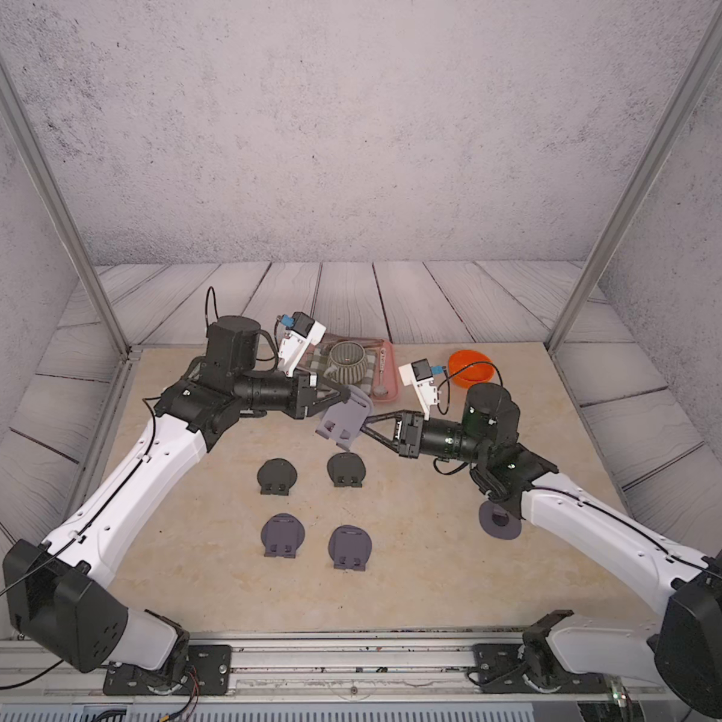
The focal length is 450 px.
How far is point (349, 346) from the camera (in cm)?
114.4
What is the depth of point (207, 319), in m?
0.563
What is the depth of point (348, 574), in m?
0.850
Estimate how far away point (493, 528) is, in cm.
91.0
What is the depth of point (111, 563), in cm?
43.8
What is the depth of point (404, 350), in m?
1.232
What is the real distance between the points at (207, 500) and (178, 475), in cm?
46.8
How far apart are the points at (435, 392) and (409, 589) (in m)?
0.393
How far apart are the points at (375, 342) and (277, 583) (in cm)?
66.2
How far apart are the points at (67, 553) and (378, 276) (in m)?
0.895
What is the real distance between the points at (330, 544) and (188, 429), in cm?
49.3
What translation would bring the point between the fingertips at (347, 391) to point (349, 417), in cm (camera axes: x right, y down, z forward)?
0.4, 4.0, 1.3
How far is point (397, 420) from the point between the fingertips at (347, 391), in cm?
8.6
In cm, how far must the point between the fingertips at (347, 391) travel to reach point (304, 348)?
10.4
